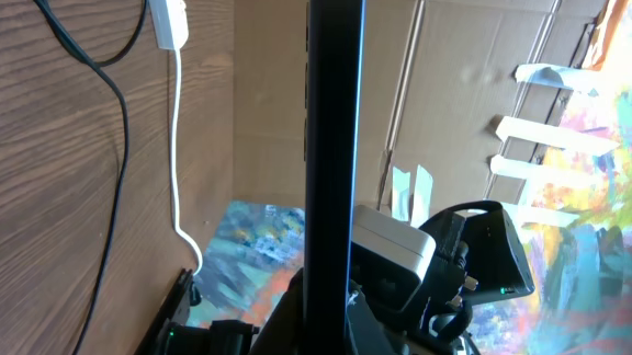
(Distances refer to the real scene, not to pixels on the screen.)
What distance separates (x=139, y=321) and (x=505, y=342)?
133.4cm

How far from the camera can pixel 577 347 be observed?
1.324 m

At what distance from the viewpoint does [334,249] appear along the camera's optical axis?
7.0 centimetres

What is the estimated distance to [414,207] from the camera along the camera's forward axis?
3.592 feet

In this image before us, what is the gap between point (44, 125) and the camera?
0.292m

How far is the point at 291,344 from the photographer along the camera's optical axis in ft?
0.221

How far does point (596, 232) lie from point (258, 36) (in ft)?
3.839

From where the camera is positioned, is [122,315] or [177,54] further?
[177,54]

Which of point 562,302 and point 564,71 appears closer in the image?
point 564,71

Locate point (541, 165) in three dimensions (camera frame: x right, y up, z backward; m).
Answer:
(0.646, 0.033, -1.031)

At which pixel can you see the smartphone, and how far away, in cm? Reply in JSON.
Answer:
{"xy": [334, 138], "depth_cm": 6.5}

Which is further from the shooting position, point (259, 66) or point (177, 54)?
point (259, 66)

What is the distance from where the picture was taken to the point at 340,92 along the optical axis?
6.3cm

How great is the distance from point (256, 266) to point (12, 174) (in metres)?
0.994

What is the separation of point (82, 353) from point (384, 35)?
857 mm

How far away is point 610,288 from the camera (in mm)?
1205

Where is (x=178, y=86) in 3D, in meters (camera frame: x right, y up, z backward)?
(-0.213, 0.141, -0.546)

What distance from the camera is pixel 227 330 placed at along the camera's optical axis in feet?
1.752
